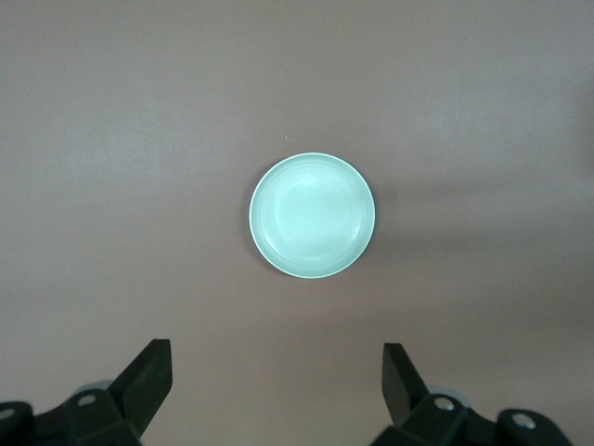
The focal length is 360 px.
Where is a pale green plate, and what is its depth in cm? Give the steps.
Location: (312, 209)
Opposite edges: (267, 259), (356, 171)
Size in the image = √((356 - 267)² + (259 - 171)²) = 125 px
Physical size ≈ 18.3 cm
Distance = focal length · physical size / size in the image = 360 · 18.3 / 125 = 52.7 cm
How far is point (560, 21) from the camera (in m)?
0.495
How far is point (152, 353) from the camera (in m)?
0.129
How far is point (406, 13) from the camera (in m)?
0.494
